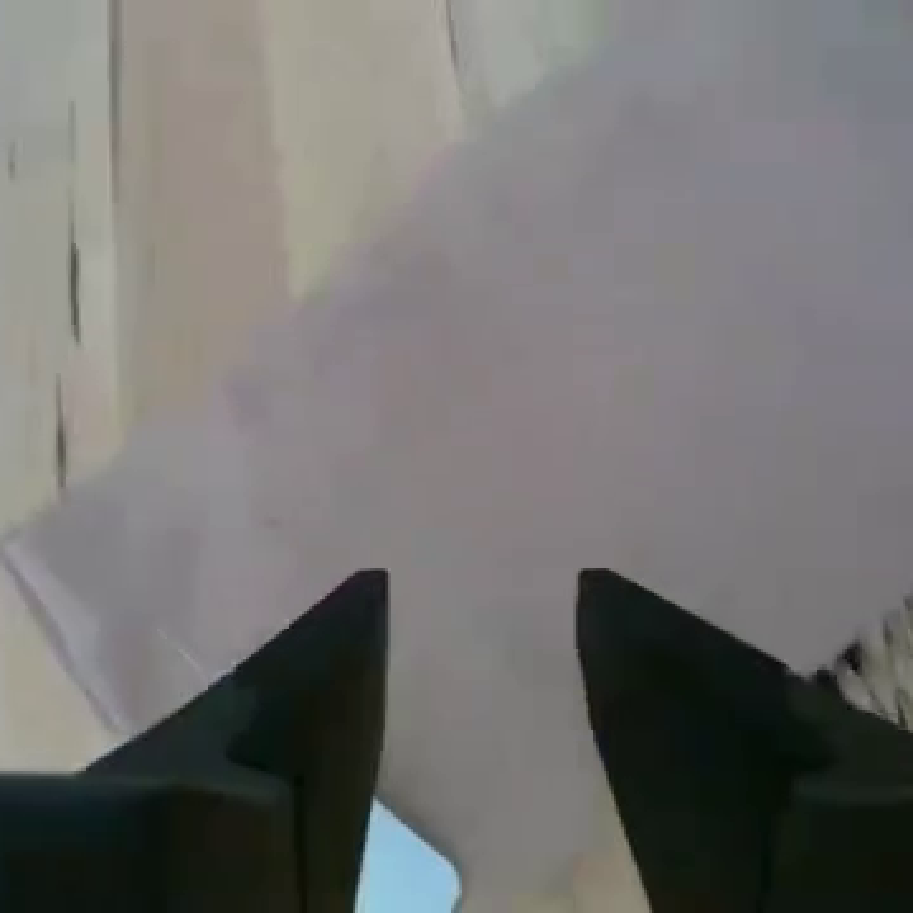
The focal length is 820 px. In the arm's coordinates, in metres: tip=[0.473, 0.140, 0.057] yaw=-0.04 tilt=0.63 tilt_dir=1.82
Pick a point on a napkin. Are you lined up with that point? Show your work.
Napkin: pixel (665, 381)
Where the gripper would land, going straight down: (526, 628)
Error right in the picture ≈ 0.030 m
Error up in the picture ≈ 0.048 m
Picture right, in the arm's axes = (cos(yaw), sin(yaw)) = (cos(-0.04), sin(-0.04)) = (0.999, -0.040)
Picture up, in the arm's axes = (-sin(yaw), cos(yaw)) = (0.040, 0.999)
Move = error right * picture right + error up * picture up = 0.030 * (0.999, -0.040) + 0.048 * (0.040, 0.999) = (0.032, 0.047) m
New position = tip + move = (0.473, 0.140) + (0.032, 0.047) = (0.505, 0.187) m
Length of the move = sqrt(0.032^2 + 0.047^2) = 0.057 m
Lined up (within 0.02 m)? 0.057 >= 0.02, so no
